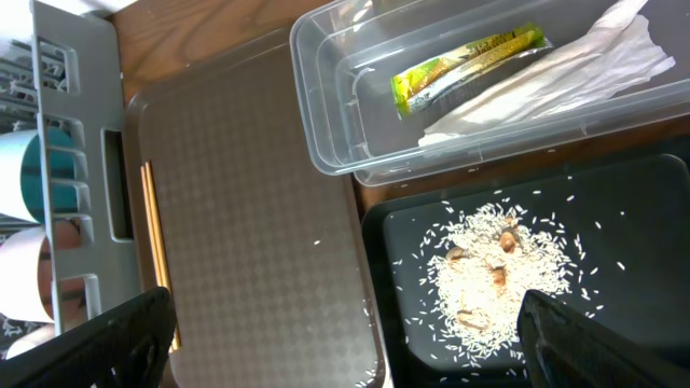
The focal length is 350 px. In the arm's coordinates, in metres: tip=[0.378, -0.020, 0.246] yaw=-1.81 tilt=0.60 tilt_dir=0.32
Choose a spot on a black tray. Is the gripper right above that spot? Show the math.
Black tray: pixel (633, 182)
Where the gripper would land: (433, 246)
Offset right in the picture: about 0.157 m
Offset up in the picture: about 0.056 m
Picture right, in the arm's axes = (cos(yaw), sin(yaw)) = (cos(-1.81), sin(-1.81)) = (-0.237, -0.972)
Picture up, in the arm's axes = (-sin(yaw), cos(yaw)) = (0.972, -0.237)
Move = offset right * picture right + offset up * picture up = 0.157 * (-0.237, -0.972) + 0.056 * (0.972, -0.237) = (0.017, -0.166) m
New position = tip + move = (0.378, -0.020) + (0.017, -0.166) = (0.395, -0.186) m
Length of the move = sqrt(0.017^2 + (-0.166)^2) = 0.167 m
Lined up (within 0.02 m)? 0.167 >= 0.02, so no
